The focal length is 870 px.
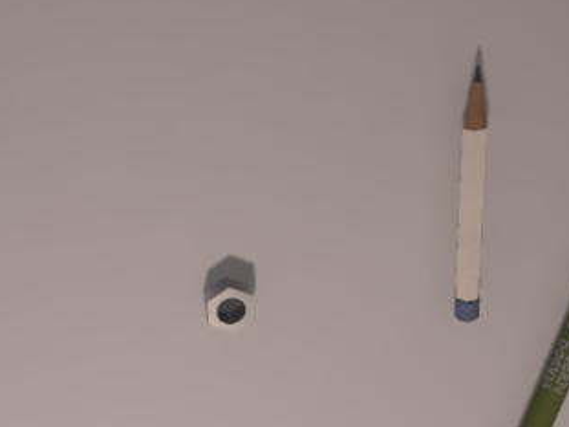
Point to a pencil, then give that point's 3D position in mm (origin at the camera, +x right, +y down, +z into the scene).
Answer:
(471,204), at (62, -2, 302)

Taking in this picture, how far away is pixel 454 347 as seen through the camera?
334mm

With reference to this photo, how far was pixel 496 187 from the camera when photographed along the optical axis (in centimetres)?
31.2

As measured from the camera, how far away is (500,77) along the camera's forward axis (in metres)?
0.296

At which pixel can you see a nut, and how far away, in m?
(235, 316), 0.302 m

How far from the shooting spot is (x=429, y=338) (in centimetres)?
33.0

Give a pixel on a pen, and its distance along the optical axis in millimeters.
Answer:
[564, 361], 337 millimeters

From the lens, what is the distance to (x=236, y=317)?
300 millimetres

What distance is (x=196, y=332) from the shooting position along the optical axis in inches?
12.02
